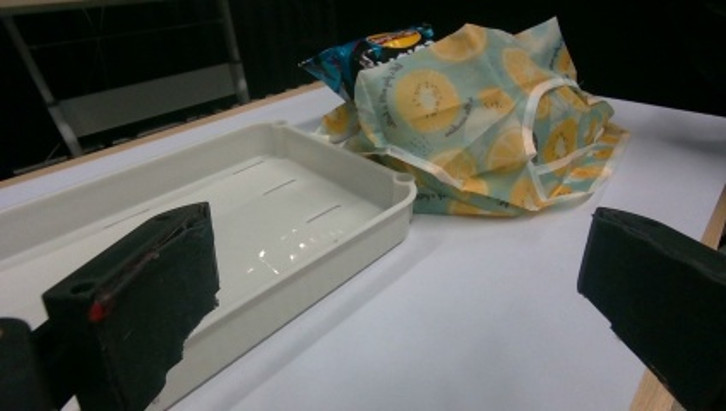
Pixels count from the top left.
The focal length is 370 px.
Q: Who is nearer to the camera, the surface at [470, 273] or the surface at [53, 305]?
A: the surface at [53, 305]
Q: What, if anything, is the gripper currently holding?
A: Nothing; the gripper is open.
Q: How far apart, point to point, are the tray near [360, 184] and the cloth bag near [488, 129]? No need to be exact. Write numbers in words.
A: one hundred twelve millimetres
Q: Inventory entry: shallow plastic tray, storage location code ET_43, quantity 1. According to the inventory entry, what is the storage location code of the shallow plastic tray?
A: The storage location code of the tray is ET_43.
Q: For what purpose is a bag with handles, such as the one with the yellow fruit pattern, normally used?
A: It is normally used for carrying items such as groceries or personal belongings.
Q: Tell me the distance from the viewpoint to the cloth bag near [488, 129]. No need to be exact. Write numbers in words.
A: two hundred sixty-nine millimetres
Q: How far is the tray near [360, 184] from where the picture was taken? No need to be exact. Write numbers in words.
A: three hundred nineteen millimetres
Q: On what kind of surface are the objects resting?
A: A white tabletop.
